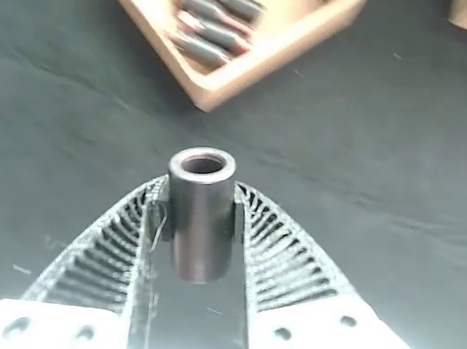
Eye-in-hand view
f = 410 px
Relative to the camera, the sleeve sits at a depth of five inches.
